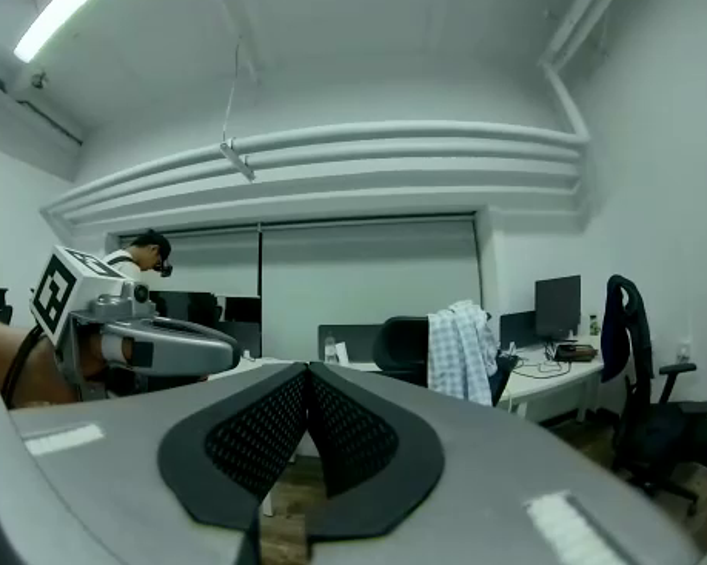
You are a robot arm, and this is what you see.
Locate any shirt with one point. Answer: column 458, row 351
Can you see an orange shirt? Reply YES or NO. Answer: NO
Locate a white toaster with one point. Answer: not in the image
